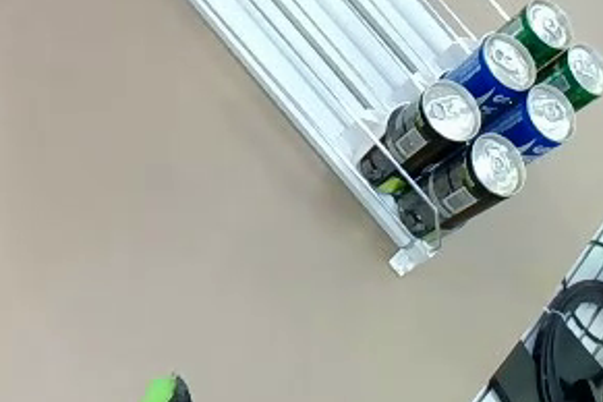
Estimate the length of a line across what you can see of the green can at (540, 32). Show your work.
Real size: about 5.0 cm
Endpoints: (522, 11), (560, 55)
Apparent size = sqrt((560 - 522)^2 + (55 - 11)^2) = 58 px
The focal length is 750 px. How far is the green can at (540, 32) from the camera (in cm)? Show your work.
Depth = focal length * real size / apparent size = 750 * 5.0 / 58 = 64.7 cm
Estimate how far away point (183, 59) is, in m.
0.623
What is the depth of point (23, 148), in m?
0.534
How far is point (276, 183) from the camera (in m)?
0.619
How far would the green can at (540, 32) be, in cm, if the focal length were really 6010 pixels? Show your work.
Depth = focal length * real size / apparent size = 6010 * 5.0 / 58 = 518.1 cm
